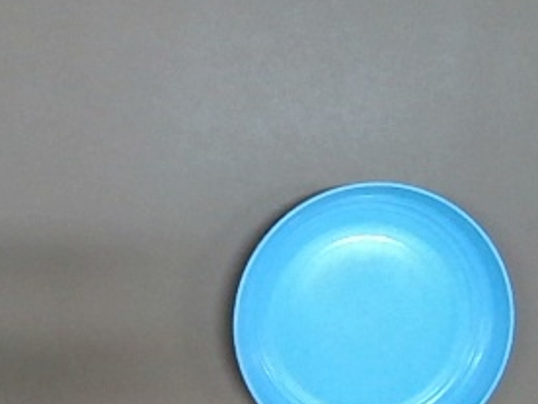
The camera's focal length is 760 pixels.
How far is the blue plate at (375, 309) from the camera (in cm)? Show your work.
True span ≈ 19.6 cm
Opposite edges: (234, 322), (513, 322)
Span in the image = 513 - 234 = 279 px
Depth = focal length × true span / span in the image = 760 × 19.6 / 279 = 53.4 cm
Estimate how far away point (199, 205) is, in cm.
53.6
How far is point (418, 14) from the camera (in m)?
0.527
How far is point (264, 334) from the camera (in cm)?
53.8
